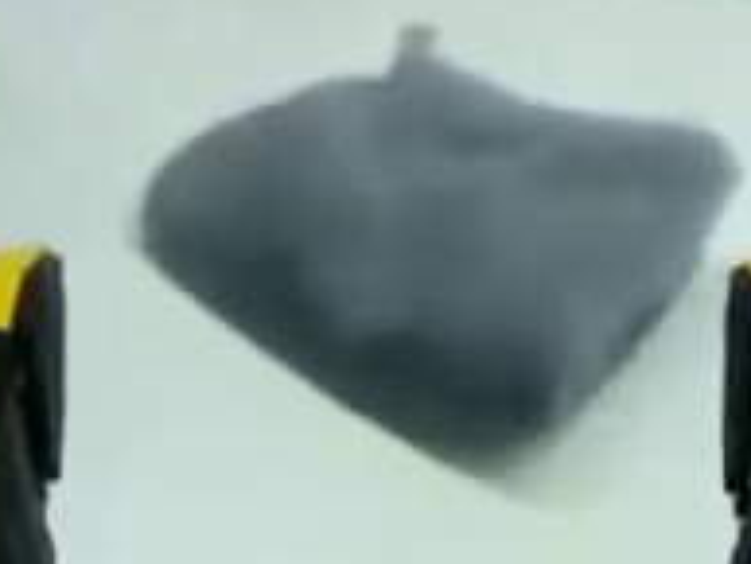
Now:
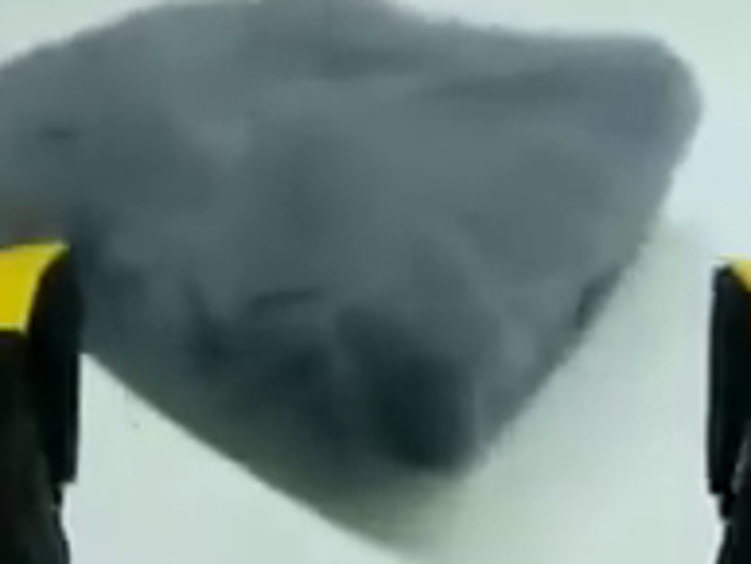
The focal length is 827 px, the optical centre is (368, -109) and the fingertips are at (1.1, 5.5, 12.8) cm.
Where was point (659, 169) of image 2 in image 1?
[699, 232]
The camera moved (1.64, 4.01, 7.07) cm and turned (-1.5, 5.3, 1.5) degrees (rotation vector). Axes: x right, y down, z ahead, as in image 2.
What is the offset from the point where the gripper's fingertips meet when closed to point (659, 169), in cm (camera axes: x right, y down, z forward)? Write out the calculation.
In image 1: (699, 232)
Lens distortion: too large to triangulate
Estimated depth ≈ 20.4 cm
Right of the camera ≈ 7.8 cm
Down from the camera ≈ 7.5 cm
From the fingertips = (right, down, depth) − fingertips = (7.8, 7.5, 20.4) − (1.1, 5.5, 12.8) = (6.7, 2.0, 7.6) cm
Would the fingertips close on that exact spot? no
